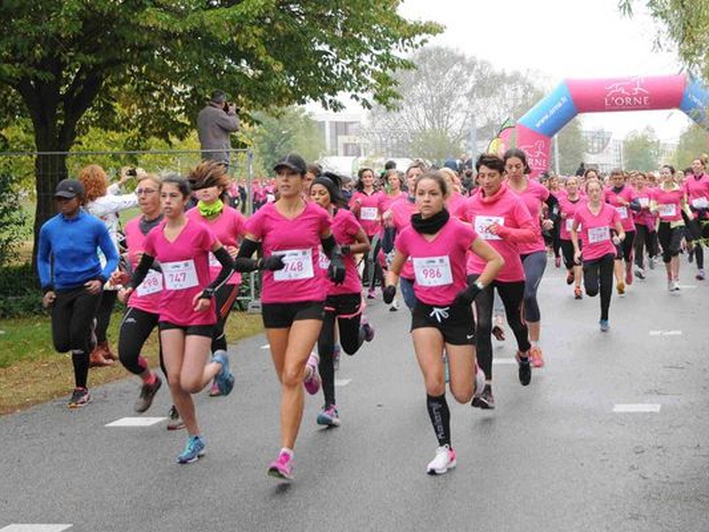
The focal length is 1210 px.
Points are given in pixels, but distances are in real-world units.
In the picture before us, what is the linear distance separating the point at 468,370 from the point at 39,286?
447 inches

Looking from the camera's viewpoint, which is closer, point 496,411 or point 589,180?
point 496,411

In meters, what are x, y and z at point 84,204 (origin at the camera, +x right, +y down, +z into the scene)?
(-2.28, -0.52, 10.26)

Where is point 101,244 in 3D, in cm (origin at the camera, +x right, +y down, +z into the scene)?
(-206, -18, 991)

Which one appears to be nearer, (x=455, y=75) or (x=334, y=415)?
(x=334, y=415)

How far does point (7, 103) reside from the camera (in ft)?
76.3

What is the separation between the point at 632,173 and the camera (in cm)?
2429

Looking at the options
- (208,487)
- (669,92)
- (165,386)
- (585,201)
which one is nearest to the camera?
(208,487)

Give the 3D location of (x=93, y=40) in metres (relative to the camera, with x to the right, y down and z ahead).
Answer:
(-4.03, -3.48, 18.72)

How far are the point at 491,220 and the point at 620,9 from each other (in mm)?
1924

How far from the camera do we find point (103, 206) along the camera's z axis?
1170cm

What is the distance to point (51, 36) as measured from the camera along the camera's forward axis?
57.3ft

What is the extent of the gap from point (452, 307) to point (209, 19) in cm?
1070

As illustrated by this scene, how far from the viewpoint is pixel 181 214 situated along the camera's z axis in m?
7.72

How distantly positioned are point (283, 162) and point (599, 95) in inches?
1070

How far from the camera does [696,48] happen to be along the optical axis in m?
8.40

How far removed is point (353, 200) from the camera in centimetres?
1839

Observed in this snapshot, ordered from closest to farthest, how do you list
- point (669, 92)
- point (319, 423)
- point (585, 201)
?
1. point (319, 423)
2. point (585, 201)
3. point (669, 92)

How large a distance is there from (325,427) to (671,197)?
1353cm

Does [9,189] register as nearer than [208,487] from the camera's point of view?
No

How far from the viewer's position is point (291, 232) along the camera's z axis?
24.0ft

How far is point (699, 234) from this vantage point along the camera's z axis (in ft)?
68.8

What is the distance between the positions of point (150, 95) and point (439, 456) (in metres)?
16.8
